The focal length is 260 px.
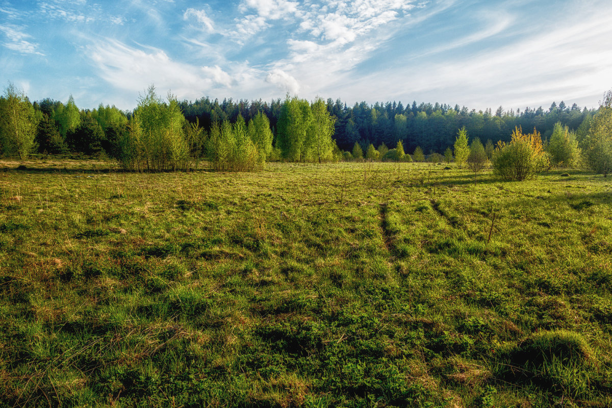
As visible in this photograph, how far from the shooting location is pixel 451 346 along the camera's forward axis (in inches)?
138

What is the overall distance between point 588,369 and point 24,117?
52.7m

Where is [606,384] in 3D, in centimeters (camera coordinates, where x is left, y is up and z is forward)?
(-321, -193, 280)

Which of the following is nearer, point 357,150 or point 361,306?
point 361,306

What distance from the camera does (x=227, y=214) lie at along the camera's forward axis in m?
9.98

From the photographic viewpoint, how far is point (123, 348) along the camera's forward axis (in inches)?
137

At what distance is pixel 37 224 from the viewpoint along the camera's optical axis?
7.93m

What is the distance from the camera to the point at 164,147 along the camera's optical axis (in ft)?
79.9

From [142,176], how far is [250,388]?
73.0 ft

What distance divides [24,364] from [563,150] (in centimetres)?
4466

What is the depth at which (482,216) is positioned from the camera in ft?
30.5

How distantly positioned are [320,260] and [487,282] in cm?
339

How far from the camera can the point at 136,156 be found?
23969 millimetres

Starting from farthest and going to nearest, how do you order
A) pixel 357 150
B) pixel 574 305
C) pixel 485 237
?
pixel 357 150 > pixel 485 237 > pixel 574 305

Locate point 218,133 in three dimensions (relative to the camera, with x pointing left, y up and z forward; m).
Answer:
(9.49, 7.57, 28.30)

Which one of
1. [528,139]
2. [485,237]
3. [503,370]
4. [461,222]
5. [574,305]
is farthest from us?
[528,139]

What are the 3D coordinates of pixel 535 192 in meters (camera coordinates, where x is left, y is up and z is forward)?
(-11.81, 0.59, 13.48)

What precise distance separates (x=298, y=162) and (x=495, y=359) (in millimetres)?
40751

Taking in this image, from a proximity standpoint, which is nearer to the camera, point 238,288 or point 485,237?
point 238,288

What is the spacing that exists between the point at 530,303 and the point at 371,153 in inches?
2219

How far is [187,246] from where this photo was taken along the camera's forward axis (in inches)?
271

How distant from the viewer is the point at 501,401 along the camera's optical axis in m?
2.71

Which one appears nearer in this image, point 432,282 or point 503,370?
point 503,370
